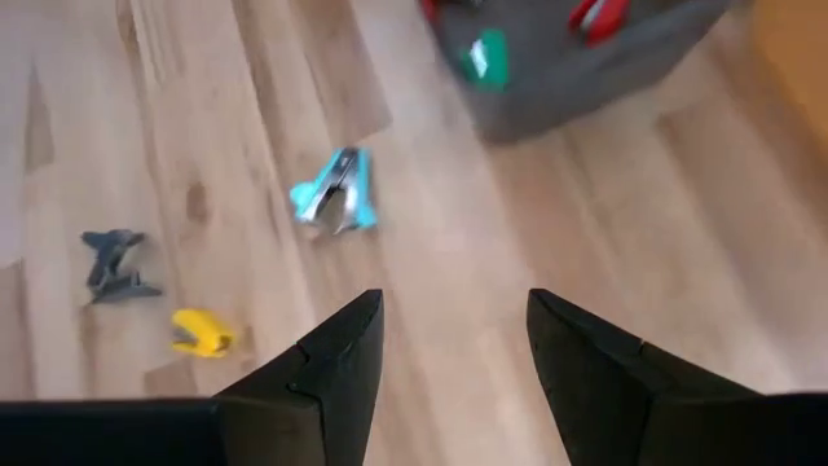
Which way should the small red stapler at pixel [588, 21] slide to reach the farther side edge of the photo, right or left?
Left
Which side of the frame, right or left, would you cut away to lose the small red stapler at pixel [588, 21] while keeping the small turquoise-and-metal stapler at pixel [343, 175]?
Right
